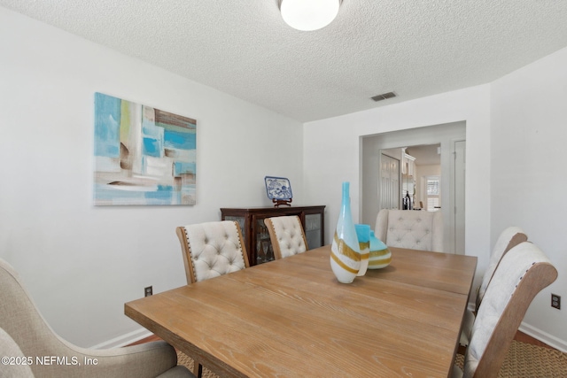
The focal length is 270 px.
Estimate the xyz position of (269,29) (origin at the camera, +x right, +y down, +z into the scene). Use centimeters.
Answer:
(-10, -113, 191)

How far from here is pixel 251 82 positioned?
2.82 metres

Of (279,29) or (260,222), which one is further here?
(260,222)

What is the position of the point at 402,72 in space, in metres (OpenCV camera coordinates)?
(1.14, -1.12, 2.57)

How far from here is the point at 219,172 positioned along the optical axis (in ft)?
9.91

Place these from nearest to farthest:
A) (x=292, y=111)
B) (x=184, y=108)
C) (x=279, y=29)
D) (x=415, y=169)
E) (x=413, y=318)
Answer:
(x=413, y=318) < (x=279, y=29) < (x=184, y=108) < (x=292, y=111) < (x=415, y=169)

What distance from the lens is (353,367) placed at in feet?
2.11

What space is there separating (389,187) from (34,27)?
471cm

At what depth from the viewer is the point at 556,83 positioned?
223 cm

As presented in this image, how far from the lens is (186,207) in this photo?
2.69 m

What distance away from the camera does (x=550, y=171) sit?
7.44ft

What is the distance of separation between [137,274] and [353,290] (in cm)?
195

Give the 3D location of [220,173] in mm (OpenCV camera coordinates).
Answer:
(-713, -170, 3029)

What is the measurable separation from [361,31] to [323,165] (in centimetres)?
232

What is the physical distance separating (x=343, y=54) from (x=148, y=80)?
5.67 ft

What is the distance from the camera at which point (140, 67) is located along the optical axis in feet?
7.76

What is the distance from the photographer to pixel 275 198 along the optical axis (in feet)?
11.3

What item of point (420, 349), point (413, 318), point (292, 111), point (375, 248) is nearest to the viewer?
point (420, 349)

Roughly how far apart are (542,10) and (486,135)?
138 cm

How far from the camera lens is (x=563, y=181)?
2164 millimetres

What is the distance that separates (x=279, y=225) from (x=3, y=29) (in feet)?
7.24

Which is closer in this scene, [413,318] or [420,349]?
[420,349]

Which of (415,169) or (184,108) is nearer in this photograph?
(184,108)
